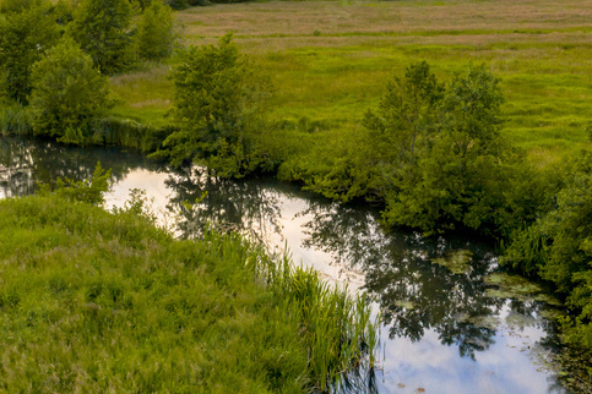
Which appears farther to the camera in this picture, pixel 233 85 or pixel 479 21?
pixel 479 21

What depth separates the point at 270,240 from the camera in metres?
22.3

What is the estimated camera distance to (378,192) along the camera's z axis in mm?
24826

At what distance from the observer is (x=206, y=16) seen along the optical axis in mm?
77668

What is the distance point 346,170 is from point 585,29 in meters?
47.7

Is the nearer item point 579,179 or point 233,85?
point 579,179

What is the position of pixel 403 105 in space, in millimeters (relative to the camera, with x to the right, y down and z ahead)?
(3905, -3328, 23471)

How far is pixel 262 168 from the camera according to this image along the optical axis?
29.1 m

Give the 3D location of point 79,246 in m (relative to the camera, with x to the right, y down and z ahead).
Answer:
(-5.67, 1.26, 17.46)

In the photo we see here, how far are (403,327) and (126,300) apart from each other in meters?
7.00

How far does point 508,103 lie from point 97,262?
2441 cm

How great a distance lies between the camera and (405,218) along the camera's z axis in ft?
72.8

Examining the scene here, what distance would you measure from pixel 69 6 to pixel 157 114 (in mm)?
22955

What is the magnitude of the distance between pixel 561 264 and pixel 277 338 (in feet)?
27.0

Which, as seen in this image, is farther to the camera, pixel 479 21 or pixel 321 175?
pixel 479 21

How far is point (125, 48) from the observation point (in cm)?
4504

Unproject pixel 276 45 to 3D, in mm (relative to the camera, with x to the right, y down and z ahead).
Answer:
(-1656, -12929, 55084)

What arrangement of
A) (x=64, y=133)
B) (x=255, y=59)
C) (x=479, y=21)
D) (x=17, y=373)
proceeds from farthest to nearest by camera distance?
(x=479, y=21)
(x=255, y=59)
(x=64, y=133)
(x=17, y=373)

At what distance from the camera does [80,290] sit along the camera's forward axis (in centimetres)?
1496

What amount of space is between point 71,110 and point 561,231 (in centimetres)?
2595

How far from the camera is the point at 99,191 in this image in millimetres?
21351

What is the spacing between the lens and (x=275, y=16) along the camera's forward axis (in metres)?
78.1

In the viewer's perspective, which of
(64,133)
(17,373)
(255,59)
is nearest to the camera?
(17,373)
